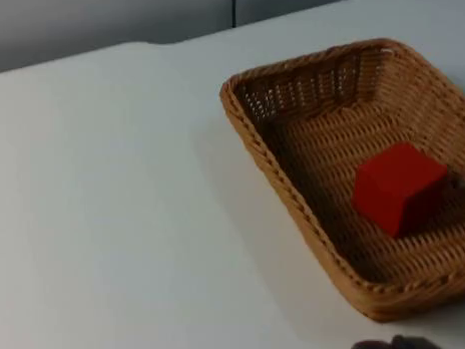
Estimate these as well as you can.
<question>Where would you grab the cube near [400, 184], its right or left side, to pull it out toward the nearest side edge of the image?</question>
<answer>Right.</answer>
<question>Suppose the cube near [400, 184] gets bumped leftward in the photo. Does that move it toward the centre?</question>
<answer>Yes.</answer>
